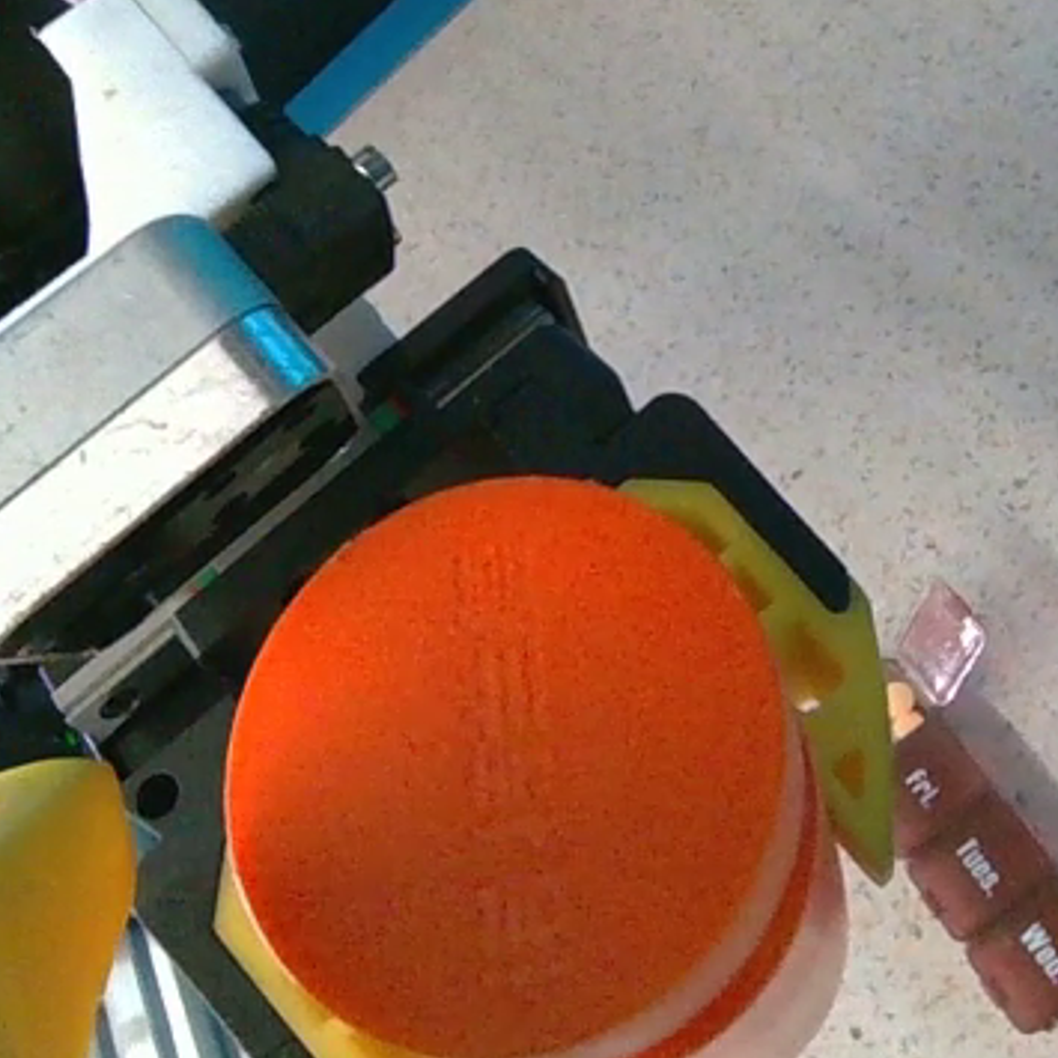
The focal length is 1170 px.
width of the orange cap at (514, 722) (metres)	0.04
